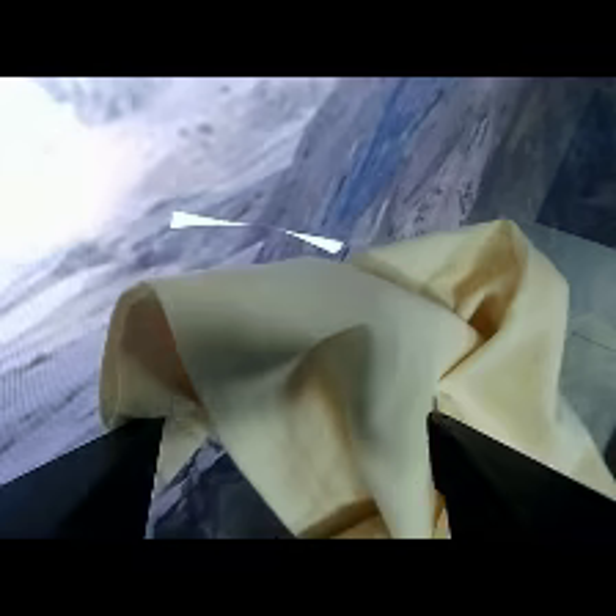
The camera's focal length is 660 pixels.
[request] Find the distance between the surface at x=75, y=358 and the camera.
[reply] The camera sees the surface at x=75, y=358 at a depth of 177 mm.
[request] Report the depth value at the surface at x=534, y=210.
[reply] The camera is separated from the surface at x=534, y=210 by 323 mm.
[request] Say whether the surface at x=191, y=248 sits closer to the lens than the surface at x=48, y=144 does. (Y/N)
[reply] N.
